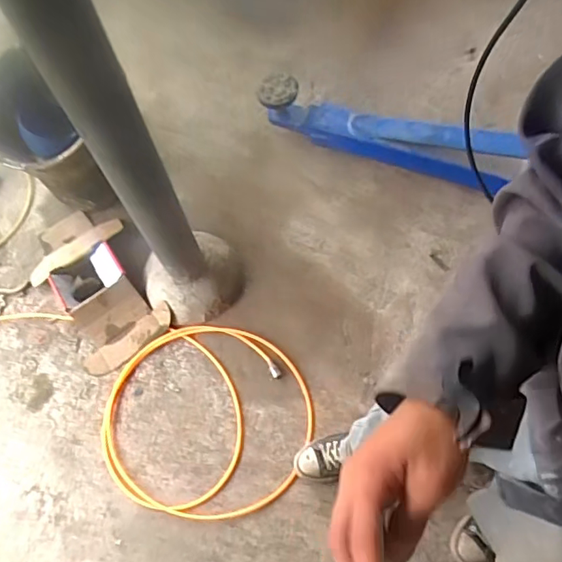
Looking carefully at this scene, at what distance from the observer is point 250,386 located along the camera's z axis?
154.1cm

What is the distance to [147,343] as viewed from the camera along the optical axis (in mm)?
1636

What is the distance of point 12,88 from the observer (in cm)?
133.9

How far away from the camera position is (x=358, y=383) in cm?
152.5

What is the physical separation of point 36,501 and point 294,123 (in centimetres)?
165.3

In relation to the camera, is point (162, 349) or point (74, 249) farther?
point (74, 249)

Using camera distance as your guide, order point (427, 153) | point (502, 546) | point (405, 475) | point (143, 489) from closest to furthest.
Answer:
point (405, 475) < point (502, 546) < point (143, 489) < point (427, 153)

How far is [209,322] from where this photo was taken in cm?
166.6

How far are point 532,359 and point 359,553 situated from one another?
19.5cm

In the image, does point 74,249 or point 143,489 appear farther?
point 74,249

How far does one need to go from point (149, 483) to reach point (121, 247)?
87.5 cm

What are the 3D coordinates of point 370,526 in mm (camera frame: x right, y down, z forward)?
(55, 151, 311)

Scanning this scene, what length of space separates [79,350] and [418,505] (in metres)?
1.503

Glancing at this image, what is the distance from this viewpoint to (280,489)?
1.386 metres

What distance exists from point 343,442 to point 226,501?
14.08 inches

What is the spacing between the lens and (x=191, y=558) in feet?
4.341

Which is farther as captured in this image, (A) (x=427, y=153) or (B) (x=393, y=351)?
(A) (x=427, y=153)

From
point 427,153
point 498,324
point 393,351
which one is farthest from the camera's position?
point 427,153

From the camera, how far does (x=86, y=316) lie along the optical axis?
166.8 centimetres

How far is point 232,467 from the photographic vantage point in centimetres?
141.9

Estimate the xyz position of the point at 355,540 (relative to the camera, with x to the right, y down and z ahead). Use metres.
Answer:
(0.046, 0.159, 0.309)

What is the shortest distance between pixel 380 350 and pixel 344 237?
0.459 m

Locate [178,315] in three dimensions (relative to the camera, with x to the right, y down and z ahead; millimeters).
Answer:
(-333, 114, 1658)
